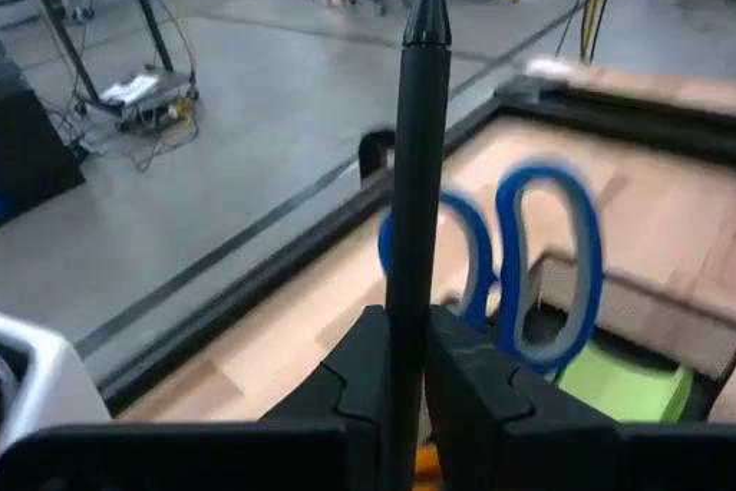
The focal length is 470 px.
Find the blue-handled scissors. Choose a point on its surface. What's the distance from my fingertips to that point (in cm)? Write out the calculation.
Where the fingertips would meet: at (407, 327), depth ≈ 11.0 cm
Blue-handled scissors: at (547, 356), depth ≈ 16.1 cm
Forward = object depth - fingertip depth = 16.1 - 11.0 = 5.1 cm
Right of the fingertips ≈ 5.4 cm
Down from the fingertips ≈ 1.9 cm
Straight-line distance = √(forward² + right² + down²) = √(5.1² + 5.4² + 1.9²) = 7.7 cm
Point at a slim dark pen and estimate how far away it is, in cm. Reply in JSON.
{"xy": [425, 46], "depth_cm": 9.1}
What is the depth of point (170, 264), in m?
1.663
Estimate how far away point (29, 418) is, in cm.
12.8
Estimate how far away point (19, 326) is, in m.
0.159
